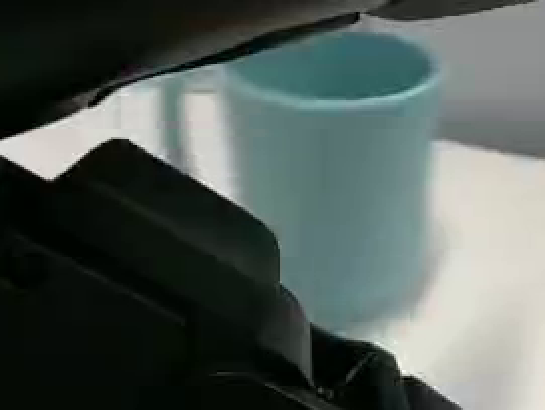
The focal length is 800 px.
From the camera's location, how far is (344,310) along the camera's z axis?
0.306m

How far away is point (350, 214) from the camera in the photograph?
279mm

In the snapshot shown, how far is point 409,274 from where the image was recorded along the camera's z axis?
31.5 centimetres

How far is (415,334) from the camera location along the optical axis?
0.302 meters

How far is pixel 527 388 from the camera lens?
0.892 ft

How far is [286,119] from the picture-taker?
10.30 inches

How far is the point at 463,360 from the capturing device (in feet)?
0.942

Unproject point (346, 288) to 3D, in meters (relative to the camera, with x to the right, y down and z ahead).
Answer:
(0.029, 0.032, 0.300)

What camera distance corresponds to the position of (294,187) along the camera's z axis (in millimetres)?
276

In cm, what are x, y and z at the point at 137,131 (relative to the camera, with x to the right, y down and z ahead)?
(-7.4, -4.2, 47.1)

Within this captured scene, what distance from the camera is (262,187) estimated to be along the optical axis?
28.4 cm
